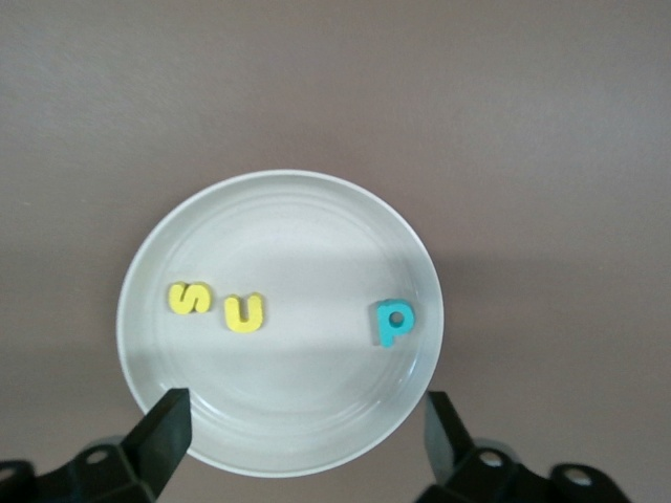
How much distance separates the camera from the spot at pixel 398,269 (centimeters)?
Roughly 26.9 cm from the viewpoint.
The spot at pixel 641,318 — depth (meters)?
The camera is 0.316 m from the spot at pixel 641,318.
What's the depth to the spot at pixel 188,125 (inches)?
Maybe 9.6 in.
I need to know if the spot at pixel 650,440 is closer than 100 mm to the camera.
No
